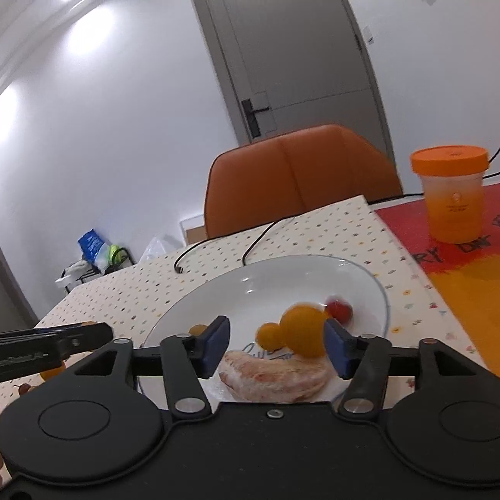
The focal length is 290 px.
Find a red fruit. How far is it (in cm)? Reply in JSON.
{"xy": [336, 308], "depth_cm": 22.2}
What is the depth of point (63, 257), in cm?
193.4
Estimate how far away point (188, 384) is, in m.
0.066
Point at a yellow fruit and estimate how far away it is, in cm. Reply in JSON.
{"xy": [270, 339], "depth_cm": 22.2}
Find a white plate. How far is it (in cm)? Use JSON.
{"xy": [255, 294], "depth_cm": 29.6}
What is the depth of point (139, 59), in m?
1.347
